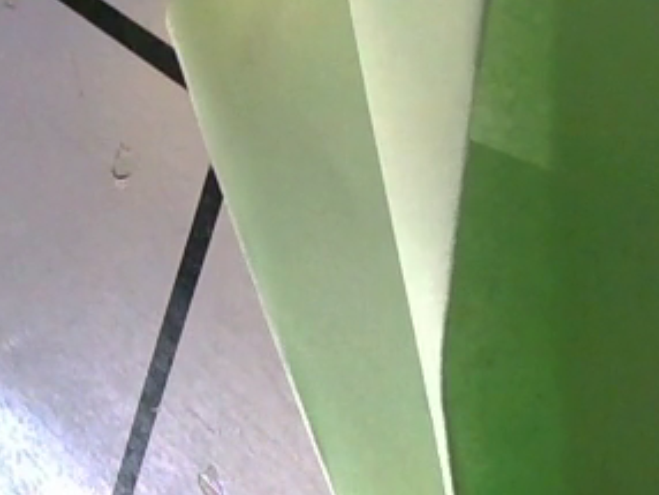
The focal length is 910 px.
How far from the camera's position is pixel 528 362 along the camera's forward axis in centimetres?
9.2

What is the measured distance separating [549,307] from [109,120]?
0.241ft

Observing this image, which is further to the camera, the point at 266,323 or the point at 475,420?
the point at 266,323

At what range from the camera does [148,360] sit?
0.136 metres

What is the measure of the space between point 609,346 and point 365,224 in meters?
0.032

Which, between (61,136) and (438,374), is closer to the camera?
(438,374)

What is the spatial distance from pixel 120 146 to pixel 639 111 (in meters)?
0.078

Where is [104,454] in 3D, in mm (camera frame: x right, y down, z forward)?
(-34, 32, 146)

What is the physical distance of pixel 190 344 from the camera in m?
0.129

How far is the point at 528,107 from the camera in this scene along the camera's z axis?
0.088 metres

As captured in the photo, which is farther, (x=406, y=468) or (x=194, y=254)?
(x=194, y=254)

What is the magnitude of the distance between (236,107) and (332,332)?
30mm

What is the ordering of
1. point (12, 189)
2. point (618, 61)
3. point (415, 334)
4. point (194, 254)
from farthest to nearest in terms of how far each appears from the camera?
point (12, 189) → point (194, 254) → point (415, 334) → point (618, 61)

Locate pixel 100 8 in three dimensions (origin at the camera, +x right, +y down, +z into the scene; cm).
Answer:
(-3.2, -3.4, 13.3)

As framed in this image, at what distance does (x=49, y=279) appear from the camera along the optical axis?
15.0cm

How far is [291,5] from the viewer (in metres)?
0.105

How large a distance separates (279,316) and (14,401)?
6.8 centimetres

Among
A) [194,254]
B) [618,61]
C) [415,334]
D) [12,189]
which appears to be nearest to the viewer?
[618,61]

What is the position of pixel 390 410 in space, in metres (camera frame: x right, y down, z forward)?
(0.007, 0.019, 0.105)

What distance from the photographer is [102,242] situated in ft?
0.458

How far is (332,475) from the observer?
0.113 metres

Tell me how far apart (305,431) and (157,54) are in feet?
0.177

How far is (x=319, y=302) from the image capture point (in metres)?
0.110
